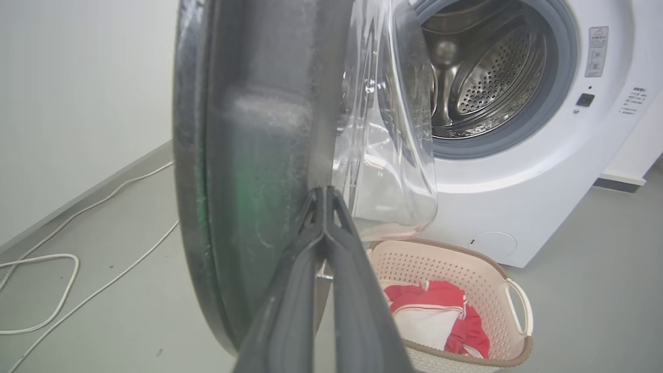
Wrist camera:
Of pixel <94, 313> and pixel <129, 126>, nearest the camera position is pixel <94, 313>.
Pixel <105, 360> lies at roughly 0.50 m from the camera.
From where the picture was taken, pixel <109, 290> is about 0.63 m away.
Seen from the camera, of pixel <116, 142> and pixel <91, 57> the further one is pixel <116, 142>.
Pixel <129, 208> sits 0.87 m from the camera.
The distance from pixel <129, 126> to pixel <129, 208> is 0.29 m.
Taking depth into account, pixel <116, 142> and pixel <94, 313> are 0.56 m apart.
